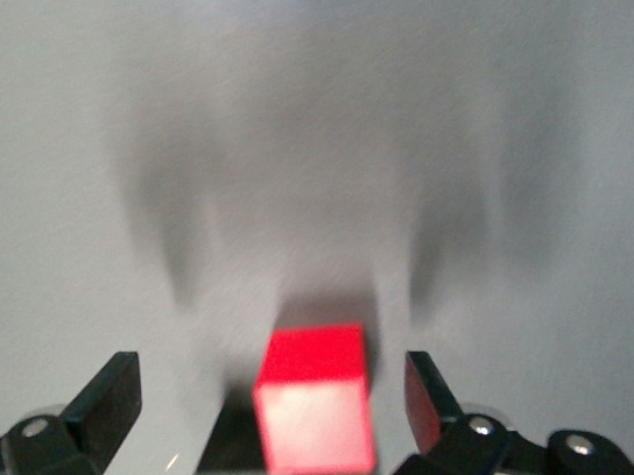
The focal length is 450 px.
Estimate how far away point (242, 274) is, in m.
0.168
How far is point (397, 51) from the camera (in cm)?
14.5
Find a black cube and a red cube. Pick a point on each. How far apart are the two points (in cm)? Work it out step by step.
Black cube: pixel (230, 439), depth ≈ 17.0 cm
Red cube: pixel (312, 411), depth ≈ 13.9 cm
Offset across the image ≈ 3.9 cm
Depth offset = 17.0 − 13.9 = 3.1 cm
Straight-line distance = √(offset across the image² + depth offset²) = √(3.9² + 3.1²) = 5.0 cm
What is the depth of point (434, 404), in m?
0.115
